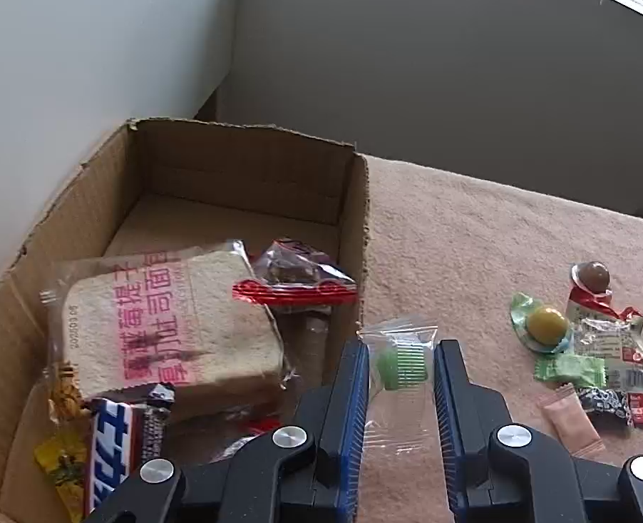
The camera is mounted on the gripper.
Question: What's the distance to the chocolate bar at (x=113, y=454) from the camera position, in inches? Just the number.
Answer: 5.5

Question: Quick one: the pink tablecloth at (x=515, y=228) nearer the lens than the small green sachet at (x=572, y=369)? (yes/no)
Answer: no

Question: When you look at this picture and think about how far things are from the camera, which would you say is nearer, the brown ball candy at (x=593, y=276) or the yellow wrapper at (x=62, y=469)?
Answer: yellow wrapper

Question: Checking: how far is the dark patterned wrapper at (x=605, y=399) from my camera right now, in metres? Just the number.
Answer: 0.218

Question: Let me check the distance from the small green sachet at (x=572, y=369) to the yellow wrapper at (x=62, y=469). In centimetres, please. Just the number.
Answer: 28.9

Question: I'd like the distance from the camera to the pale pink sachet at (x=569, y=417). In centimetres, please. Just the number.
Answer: 21.2

